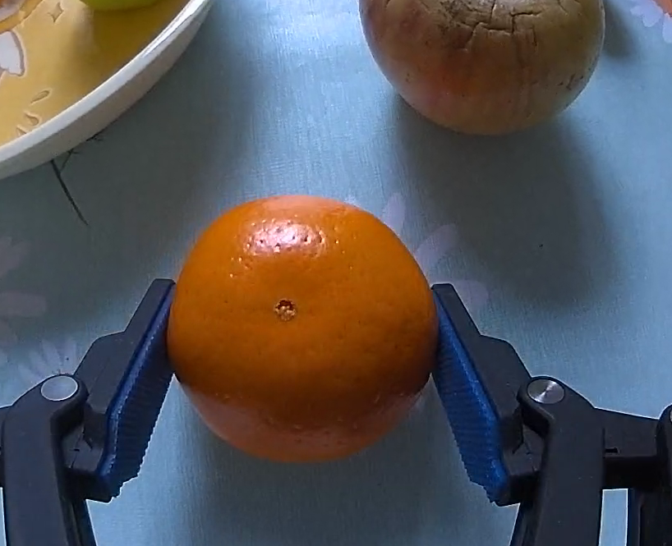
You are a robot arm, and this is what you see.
In this image, is pixel <573, 277> over 3 inches away from the camera?
[1] Yes [2] No

[1] Yes

Depth check: which is nearer the camera, pixel <263, 101> or pixel <398, 358>?
[1] pixel <398, 358> [2] pixel <263, 101>

[1] pixel <398, 358>

the camera and pixel <160, 155> more than 3 inches apart?
[1] No [2] Yes

[2] Yes

Camera distance of pixel <47, 26>?
[1] 13.1 inches [2] 6.4 inches

[2] 6.4 inches

Compute the depth of pixel <635, 106> in camera coordinates.
[1] 6.4 inches [2] 3.5 inches

[1] 6.4 inches

dist pixel <635, 106> to pixel <573, 277>?
[1] 11.5 inches [2] 5.9 inches [3] 3.1 inches

[3] 3.1 inches

How much distance separates the camera from pixel <614, 543>?
[1] 17.5 inches [2] 4.7 inches [3] 9.1 inches

[2] 4.7 inches

distance from pixel <47, 26> to pixel <398, 358>?
[1] 14.7 inches [2] 7.2 inches

[2] 7.2 inches

